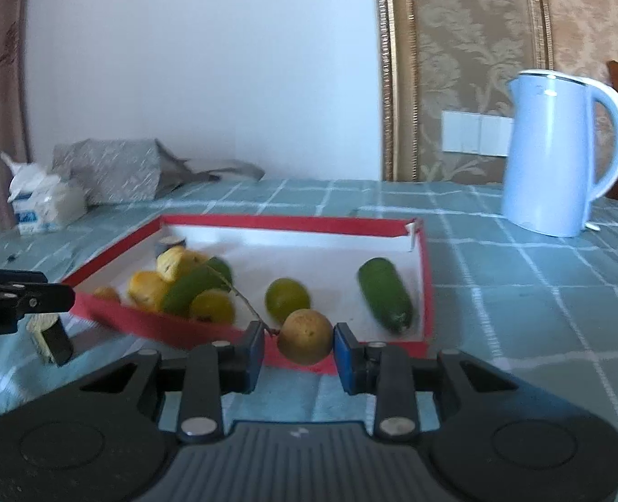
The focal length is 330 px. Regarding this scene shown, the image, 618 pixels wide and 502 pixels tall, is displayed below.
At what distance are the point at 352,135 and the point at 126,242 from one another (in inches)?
23.27

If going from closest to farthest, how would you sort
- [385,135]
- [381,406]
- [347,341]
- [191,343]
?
[381,406] < [347,341] < [191,343] < [385,135]

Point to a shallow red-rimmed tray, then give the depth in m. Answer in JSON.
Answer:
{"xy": [427, 277], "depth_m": 0.244}

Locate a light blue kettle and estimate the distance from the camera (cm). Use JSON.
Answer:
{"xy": [558, 150], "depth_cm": 35.8}

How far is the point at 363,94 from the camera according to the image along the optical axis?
28.64 inches

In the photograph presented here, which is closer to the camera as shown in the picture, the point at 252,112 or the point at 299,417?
the point at 299,417

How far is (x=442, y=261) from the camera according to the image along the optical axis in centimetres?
34.2

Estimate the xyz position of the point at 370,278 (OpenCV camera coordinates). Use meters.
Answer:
(0.048, 0.021, 0.261)

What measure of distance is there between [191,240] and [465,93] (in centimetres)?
61.3

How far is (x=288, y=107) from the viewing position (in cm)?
76.6

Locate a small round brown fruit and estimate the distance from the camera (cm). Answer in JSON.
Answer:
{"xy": [305, 336], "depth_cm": 13.2}

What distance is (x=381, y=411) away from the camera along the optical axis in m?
0.063

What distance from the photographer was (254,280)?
0.315 metres

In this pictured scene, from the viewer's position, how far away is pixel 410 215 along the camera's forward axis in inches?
18.26

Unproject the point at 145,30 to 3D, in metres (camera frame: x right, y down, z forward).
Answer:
(-0.453, -0.617, 0.714)

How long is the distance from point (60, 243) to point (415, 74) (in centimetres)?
72.8

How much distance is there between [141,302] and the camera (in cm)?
25.6

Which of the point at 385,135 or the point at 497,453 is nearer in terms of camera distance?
the point at 497,453

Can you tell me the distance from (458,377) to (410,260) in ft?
0.863

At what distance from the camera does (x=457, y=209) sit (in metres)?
0.481
